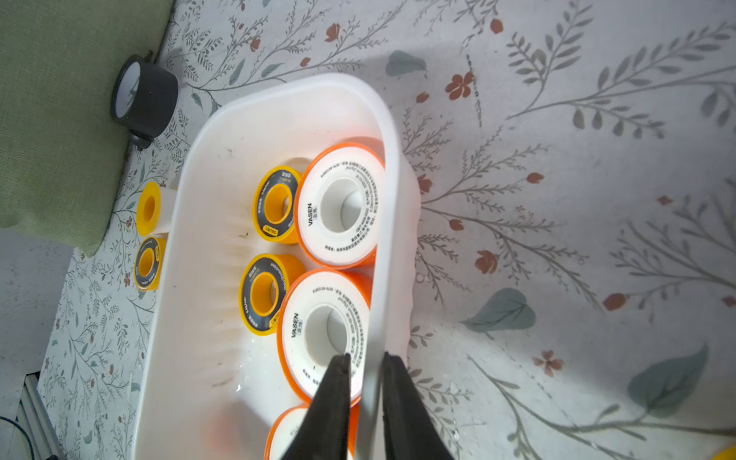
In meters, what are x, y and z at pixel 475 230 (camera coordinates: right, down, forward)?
(0.062, 0.003, 0.144)

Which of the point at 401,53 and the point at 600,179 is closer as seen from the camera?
the point at 600,179

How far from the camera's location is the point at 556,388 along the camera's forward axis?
0.387ft

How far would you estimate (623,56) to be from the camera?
0.403 feet

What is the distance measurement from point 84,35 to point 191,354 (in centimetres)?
39.0

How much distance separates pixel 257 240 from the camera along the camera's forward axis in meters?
0.213

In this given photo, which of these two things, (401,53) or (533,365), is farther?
(401,53)

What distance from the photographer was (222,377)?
198mm

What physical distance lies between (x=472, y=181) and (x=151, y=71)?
15.87 inches

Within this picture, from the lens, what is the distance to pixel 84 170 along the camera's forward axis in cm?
34.5

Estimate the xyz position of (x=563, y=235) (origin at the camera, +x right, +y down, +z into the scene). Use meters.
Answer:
(0.096, 0.005, 0.124)

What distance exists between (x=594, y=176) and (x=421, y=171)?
0.085 metres

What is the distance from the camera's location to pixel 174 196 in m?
0.287

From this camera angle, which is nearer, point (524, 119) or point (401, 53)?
point (524, 119)

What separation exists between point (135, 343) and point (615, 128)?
18.38 inches

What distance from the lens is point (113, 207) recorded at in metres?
0.395

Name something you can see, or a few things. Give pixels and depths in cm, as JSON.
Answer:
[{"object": "storage box", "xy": [391, 160], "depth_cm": 10.3}]

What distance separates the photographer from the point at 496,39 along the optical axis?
0.153m
